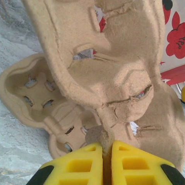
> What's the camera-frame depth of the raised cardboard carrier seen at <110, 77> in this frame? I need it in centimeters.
~8.8 centimeters.
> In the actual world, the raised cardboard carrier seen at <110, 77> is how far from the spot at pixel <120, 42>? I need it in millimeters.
~48 millimeters.
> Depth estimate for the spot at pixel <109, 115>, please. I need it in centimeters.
~9.2 centimeters.
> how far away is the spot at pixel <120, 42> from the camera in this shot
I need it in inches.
~4.8 inches.
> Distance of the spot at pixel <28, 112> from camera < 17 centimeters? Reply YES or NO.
NO.
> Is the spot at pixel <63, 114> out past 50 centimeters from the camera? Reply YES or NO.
NO.
